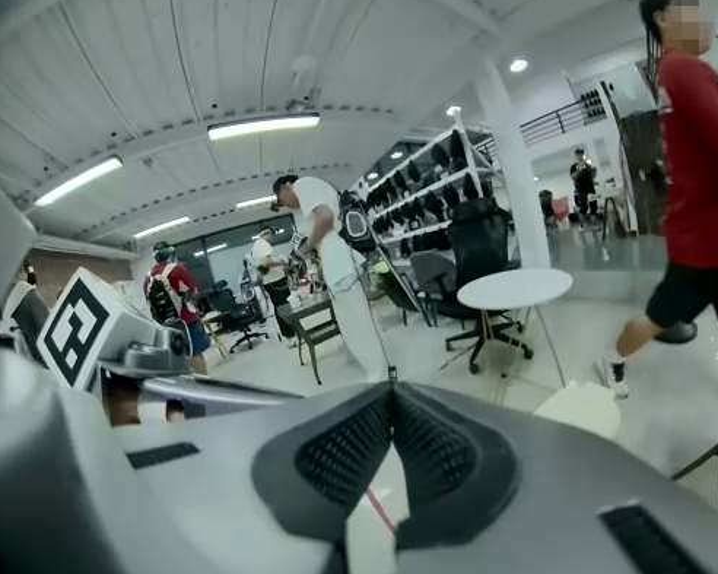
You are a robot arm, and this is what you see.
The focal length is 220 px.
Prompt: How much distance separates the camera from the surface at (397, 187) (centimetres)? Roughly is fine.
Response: Approximately 250 centimetres.

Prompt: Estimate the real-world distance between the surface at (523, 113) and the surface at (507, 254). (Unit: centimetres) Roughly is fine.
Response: Straight line: 754 centimetres.

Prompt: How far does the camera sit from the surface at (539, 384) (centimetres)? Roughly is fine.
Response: Roughly 93 centimetres from the viewpoint.

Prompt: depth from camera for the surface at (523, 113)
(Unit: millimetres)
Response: Estimated at 4621 millimetres.

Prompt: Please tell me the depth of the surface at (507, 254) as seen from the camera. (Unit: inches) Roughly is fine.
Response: I'd estimate 54 inches.

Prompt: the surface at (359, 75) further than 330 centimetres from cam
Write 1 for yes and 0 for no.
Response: 0

